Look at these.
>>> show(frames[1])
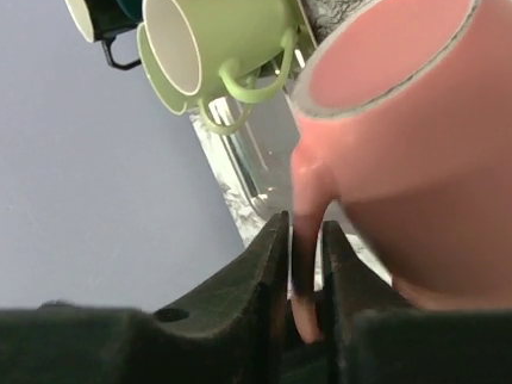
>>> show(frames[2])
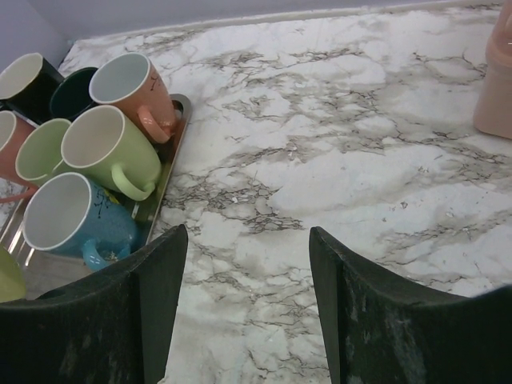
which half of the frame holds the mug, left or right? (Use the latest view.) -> left
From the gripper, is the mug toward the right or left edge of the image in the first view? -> right
